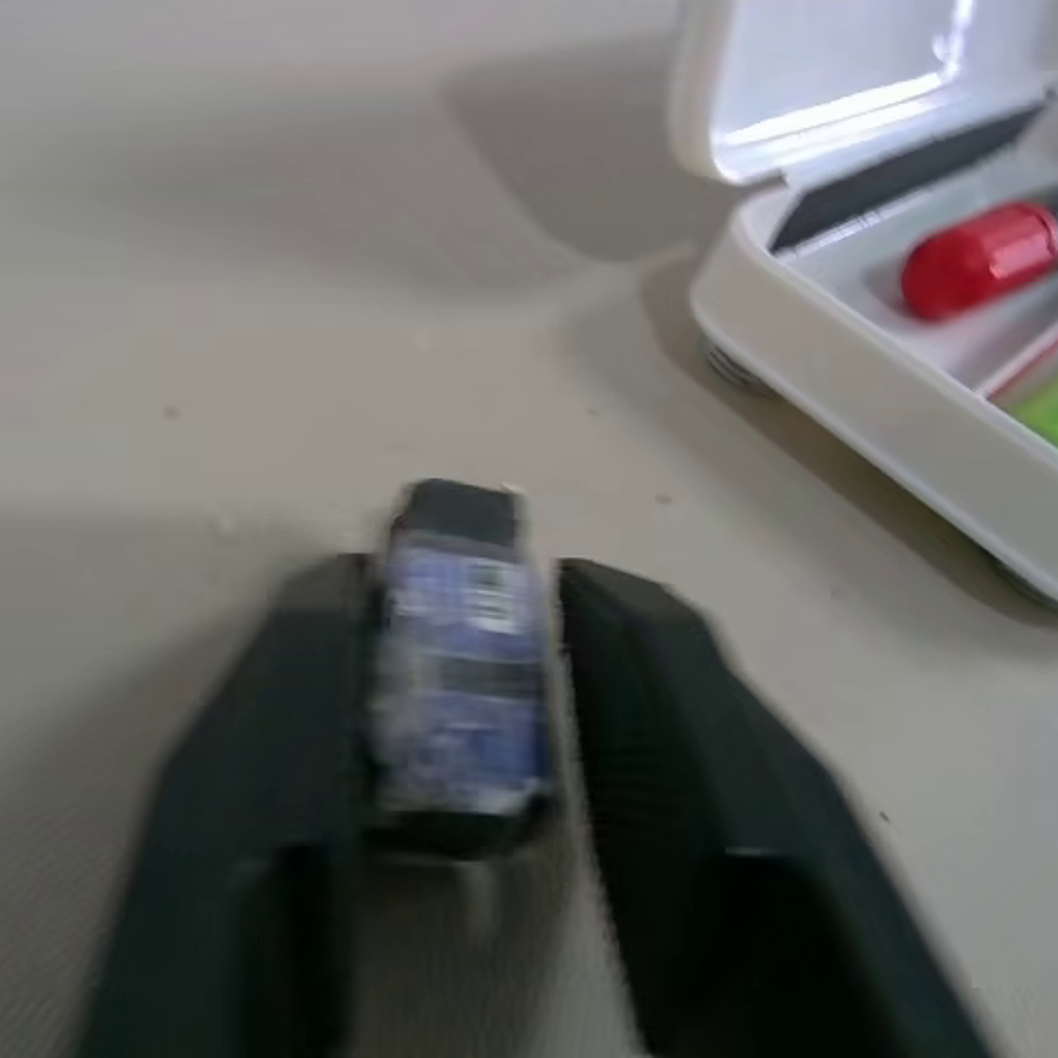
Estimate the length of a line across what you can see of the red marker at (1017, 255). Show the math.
Physical size ≈ 1.6 cm
Opposite edges: (997, 208), (1029, 283)
Size in pixels = √((1029 − 997)² + (283 − 208)²) = 82 px
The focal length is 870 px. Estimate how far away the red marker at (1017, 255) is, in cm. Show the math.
Depth = focal length × physical size / size in pixels = 870 × 1.6 / 82 = 17.0 cm
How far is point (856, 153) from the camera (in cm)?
15.9
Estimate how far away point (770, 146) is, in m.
0.147
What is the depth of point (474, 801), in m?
0.078
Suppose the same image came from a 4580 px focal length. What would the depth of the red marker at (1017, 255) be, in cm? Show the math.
Depth = focal length × physical size / size in pixels = 4580 × 1.6 / 82 = 89.4 cm
